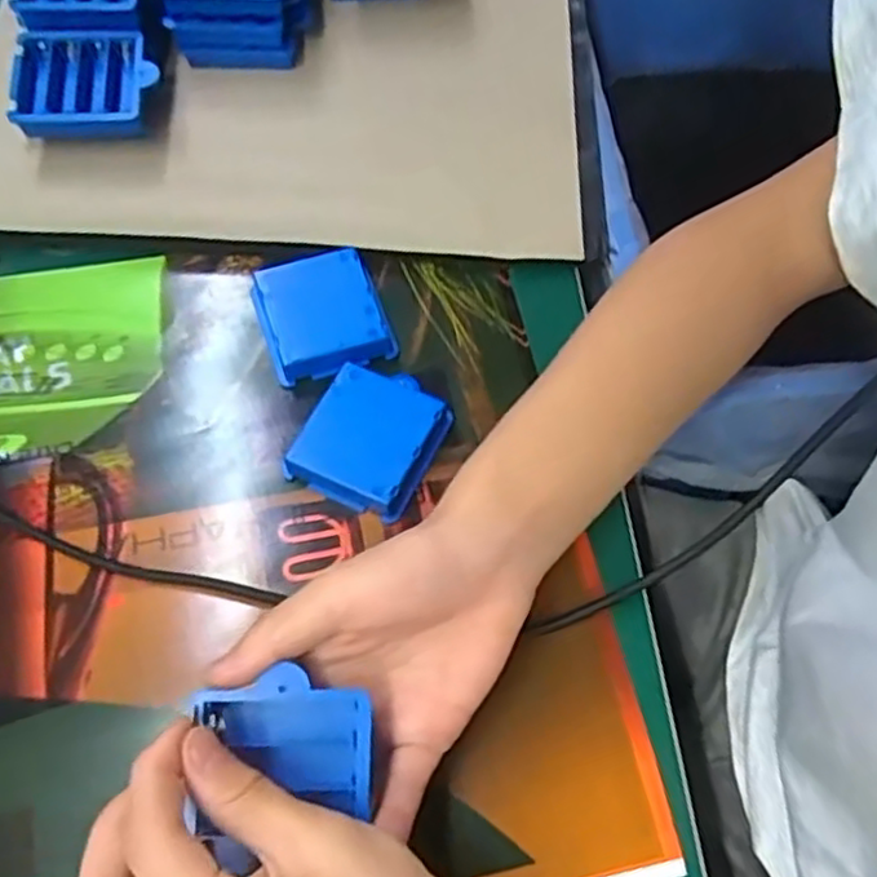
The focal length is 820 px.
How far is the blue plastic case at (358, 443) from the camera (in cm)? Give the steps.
Edges: (405, 374), (335, 502)
Actual size ≈ 7.4 cm
Size in pixels = sqrt((405 - 335)^2 + (502 - 374)^2) = 146 px
Depth = focal length * actual size / size in pixels = 820 * 7.4 / 146 = 41.6 cm
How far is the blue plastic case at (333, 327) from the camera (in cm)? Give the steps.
Edges: (263, 336), (381, 301)
Actual size ≈ 6.6 cm
Size in pixels = sqrt((381 - 263)^2 + (336 - 301)^2) = 123 px
Depth = focal length * actual size / size in pixels = 820 * 6.6 / 123 = 44.0 cm
